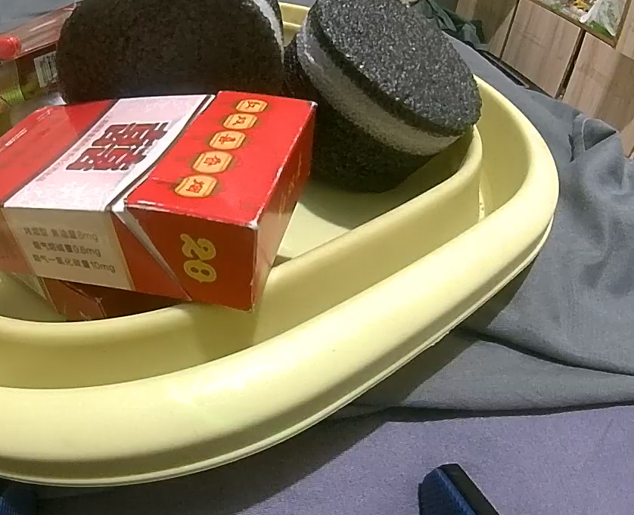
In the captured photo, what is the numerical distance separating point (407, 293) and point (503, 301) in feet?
0.243

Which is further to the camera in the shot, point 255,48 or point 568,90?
point 568,90

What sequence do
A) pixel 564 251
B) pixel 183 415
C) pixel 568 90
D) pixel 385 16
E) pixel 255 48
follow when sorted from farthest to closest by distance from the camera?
pixel 568 90
pixel 564 251
pixel 385 16
pixel 255 48
pixel 183 415

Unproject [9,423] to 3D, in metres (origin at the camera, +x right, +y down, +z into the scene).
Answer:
(-0.047, 0.025, 0.056)

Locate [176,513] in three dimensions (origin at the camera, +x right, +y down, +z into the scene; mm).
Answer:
(-31, 60, 93)

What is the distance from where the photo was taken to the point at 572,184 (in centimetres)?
19.2

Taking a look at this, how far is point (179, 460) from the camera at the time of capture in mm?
65

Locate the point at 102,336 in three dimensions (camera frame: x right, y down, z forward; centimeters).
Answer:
(-3.8, 1.4, 7.5)

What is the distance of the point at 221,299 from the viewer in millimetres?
77

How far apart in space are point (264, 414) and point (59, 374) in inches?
1.66

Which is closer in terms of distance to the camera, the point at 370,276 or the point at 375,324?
the point at 375,324

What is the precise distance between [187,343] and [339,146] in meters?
0.081

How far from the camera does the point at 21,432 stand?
0.184 ft

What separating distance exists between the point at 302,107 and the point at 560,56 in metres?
1.822

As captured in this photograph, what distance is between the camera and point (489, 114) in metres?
0.174

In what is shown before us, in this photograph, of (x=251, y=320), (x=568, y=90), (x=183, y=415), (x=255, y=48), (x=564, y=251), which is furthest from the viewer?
(x=568, y=90)

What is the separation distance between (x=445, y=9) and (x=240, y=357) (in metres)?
2.027

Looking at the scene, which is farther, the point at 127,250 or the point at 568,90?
the point at 568,90

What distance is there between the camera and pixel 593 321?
0.505 ft

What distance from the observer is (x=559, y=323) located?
0.148 metres

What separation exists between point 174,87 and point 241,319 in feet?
0.217

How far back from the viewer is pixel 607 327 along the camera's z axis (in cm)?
15.4

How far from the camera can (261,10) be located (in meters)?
0.105
